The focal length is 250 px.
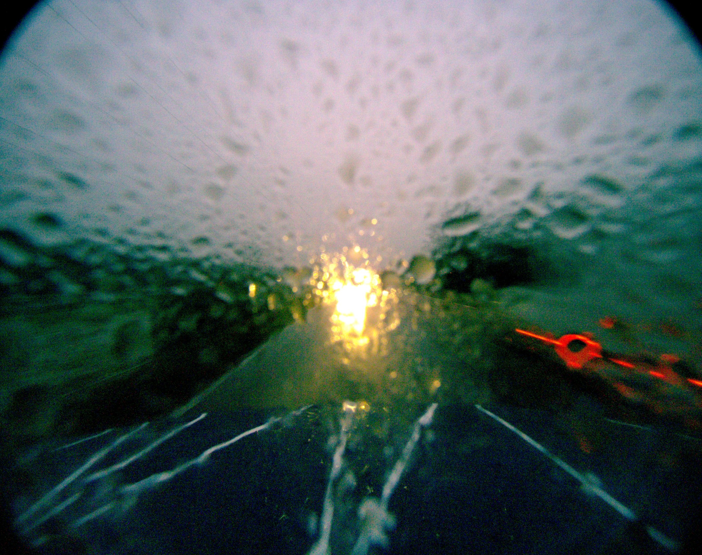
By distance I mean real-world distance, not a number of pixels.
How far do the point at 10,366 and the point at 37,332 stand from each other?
14.3 metres

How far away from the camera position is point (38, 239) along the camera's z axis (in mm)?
77179

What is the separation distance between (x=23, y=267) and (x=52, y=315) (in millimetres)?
75748

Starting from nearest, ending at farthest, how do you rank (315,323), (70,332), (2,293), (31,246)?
1. (315,323)
2. (70,332)
3. (2,293)
4. (31,246)

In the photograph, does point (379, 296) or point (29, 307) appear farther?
point (29, 307)

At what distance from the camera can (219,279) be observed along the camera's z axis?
11.1m

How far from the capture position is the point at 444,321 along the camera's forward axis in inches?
355

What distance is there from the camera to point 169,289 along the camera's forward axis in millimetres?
9155

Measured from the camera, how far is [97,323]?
95.6 ft

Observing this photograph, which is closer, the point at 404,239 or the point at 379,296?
the point at 404,239

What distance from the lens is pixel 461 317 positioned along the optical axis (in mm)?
9693

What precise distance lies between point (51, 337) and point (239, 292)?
2392cm

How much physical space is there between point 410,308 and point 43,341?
3076cm

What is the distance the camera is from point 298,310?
40.4ft

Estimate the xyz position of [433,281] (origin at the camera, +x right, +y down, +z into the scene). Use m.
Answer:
(12.40, 0.25, 37.78)

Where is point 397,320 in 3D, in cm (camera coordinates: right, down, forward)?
(173, 153, 934)

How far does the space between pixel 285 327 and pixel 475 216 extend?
33844mm

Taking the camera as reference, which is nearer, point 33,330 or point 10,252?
point 33,330

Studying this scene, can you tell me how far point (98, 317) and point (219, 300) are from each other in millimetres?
36209

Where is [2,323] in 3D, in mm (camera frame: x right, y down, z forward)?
(-42362, 5200, 29829)

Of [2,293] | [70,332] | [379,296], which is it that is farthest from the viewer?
[2,293]

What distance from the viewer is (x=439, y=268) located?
1464 inches

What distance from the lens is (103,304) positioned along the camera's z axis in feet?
159
